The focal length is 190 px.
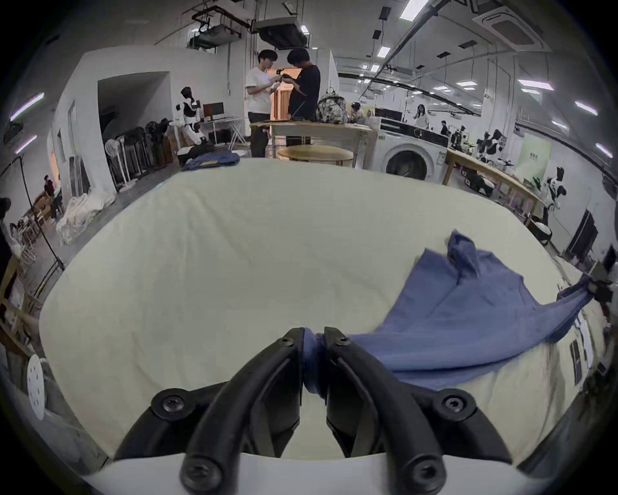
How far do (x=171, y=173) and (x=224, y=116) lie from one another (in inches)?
118.03

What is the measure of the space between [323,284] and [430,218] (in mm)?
449

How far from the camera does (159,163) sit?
10.198ft

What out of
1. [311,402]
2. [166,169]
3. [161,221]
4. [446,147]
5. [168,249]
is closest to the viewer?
[311,402]

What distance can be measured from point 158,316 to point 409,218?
636mm

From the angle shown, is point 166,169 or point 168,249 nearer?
point 168,249

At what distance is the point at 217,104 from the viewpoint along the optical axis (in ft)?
12.239

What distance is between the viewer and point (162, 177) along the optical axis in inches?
99.65

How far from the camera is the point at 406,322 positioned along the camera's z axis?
0.252 meters

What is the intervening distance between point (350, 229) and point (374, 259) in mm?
104

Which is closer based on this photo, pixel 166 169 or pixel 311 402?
pixel 311 402

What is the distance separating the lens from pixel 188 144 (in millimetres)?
3053

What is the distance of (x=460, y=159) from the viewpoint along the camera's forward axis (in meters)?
1.082

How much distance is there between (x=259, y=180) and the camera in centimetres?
62.5

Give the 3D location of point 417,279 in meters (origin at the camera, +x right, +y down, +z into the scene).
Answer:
(0.206, 0.060, 0.313)

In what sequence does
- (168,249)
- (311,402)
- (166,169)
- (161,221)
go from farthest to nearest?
(166,169), (161,221), (168,249), (311,402)

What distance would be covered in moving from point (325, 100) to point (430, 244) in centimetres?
148.0

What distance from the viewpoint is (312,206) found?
1.633 ft

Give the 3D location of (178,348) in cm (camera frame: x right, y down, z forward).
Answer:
(-18.0, 14.0, 19.0)

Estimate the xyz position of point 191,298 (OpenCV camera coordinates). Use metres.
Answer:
(-0.191, 0.082, 0.255)

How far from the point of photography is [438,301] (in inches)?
10.84

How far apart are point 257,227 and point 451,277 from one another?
43.9 cm

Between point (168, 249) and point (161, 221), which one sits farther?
point (161, 221)
